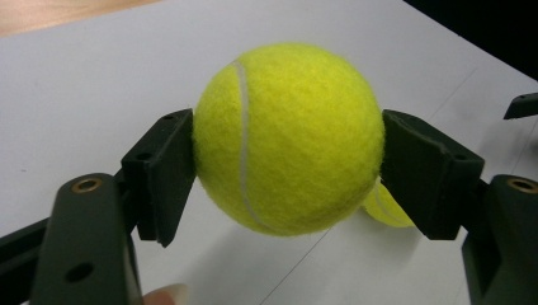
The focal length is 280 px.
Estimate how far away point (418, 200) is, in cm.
8.8
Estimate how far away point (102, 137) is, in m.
0.201
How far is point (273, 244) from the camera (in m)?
0.183
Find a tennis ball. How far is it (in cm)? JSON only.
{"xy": [288, 134], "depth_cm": 8.0}
